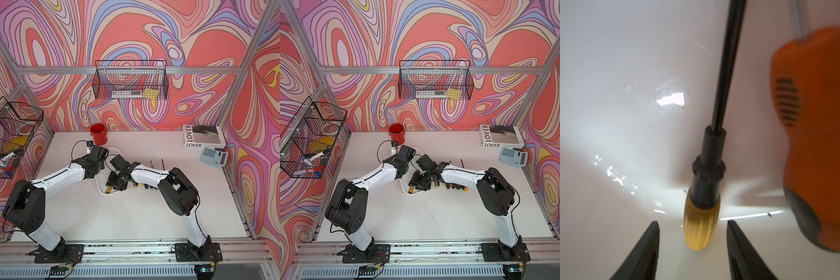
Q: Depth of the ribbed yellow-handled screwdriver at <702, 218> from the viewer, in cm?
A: Approx. 9.6 centimetres.
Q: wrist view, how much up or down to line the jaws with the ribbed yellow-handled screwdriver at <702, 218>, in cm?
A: Up 0.5 centimetres.
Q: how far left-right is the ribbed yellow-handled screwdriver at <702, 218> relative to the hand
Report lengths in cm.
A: Right 0.3 centimetres.
